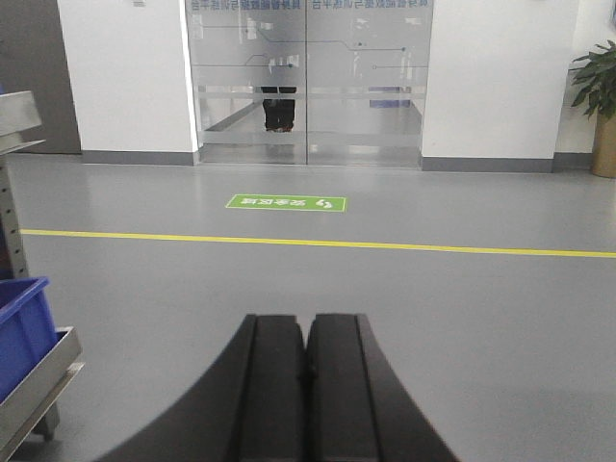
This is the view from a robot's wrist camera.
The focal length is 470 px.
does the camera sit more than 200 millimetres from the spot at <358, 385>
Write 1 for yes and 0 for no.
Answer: 0
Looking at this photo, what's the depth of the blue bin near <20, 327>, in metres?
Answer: Depth: 0.963 metres.
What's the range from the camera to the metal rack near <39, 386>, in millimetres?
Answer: Looks like 976 millimetres.
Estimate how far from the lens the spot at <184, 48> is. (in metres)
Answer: It's 3.413 metres away.
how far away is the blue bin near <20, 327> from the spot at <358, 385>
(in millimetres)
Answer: That's roughly 1052 millimetres.
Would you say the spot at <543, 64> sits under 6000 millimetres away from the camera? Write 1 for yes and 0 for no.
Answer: 1
